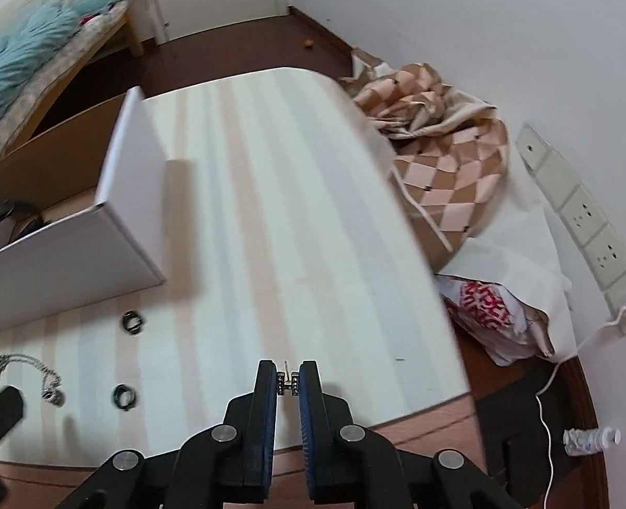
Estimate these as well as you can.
Estimate the distance between the camera and the spot at (511, 433).

roughly 467 mm

Work out how far the checked blanket at (440, 154) is from the camera's viewpoint.

roughly 605 mm

Tell me how far into the scene the spot at (141, 352) sits, measured from the camera.

roughly 149 mm

how far away is the plastic bag at (492, 310) from the camera in this shot

roughly 450 mm

The spot at (204, 417) is how far from the camera?

roughly 131 mm

How far is the spot at (29, 261) from me, looking through this camera?

roughly 116 mm

